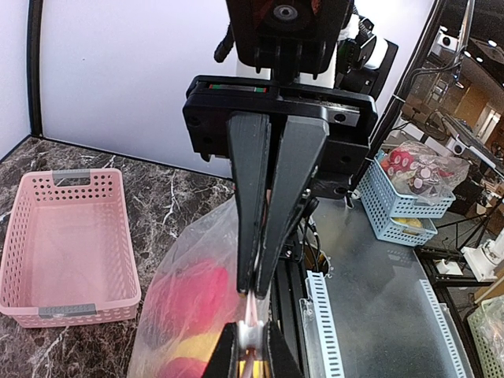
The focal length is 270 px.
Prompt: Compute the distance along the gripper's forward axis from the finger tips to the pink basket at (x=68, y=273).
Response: About 8.8 in.

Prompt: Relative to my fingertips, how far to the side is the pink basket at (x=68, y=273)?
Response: Roughly 12.0 in to the left for the pink basket at (x=68, y=273).

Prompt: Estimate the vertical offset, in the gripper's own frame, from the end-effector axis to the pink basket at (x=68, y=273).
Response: The gripper's vertical error to the pink basket at (x=68, y=273), expressed in its own frame, is 7.7 in down.

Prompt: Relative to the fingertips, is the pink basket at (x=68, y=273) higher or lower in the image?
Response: In the image, the pink basket at (x=68, y=273) appears higher than the fingertips.

